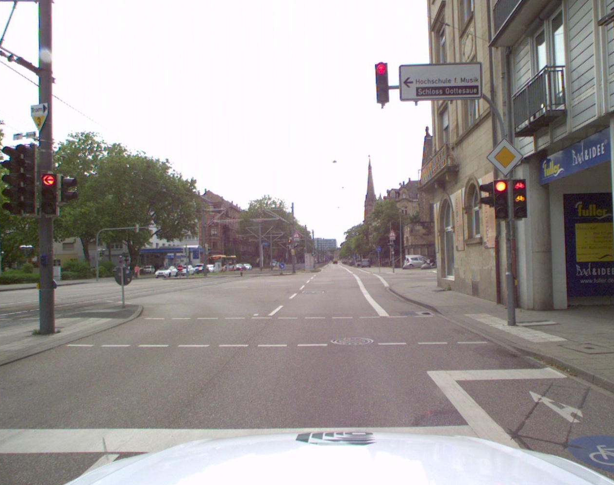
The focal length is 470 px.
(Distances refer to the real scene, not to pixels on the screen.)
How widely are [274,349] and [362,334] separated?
210cm

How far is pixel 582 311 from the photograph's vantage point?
434 inches

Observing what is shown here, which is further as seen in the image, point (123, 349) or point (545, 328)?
point (545, 328)

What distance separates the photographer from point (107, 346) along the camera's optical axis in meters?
8.33

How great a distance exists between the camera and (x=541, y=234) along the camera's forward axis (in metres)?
11.8

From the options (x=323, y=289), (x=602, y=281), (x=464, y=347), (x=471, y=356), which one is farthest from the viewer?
(x=323, y=289)

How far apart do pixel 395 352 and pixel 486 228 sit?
27.5 feet

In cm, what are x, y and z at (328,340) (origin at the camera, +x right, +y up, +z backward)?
(40, -176, -847)

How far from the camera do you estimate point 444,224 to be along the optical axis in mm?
20773

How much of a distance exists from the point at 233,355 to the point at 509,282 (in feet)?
27.6

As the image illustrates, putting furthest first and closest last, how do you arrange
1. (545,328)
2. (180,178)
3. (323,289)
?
1. (180,178)
2. (323,289)
3. (545,328)

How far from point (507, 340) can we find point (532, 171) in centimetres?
570

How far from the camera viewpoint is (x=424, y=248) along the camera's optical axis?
7142 cm

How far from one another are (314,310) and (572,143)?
7980 millimetres

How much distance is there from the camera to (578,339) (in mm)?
7663

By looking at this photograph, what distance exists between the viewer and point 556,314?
10.8 metres

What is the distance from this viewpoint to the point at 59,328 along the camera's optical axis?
1066 cm

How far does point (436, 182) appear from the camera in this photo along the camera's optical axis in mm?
19643

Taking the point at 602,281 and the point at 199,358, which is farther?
the point at 602,281

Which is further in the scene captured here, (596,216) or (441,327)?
(596,216)

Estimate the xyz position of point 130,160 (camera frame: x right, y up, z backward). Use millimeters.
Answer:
(-24474, 11227, -67082)

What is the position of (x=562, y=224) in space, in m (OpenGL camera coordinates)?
(6.63, 0.45, -11.91)

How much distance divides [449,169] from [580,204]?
5969 mm
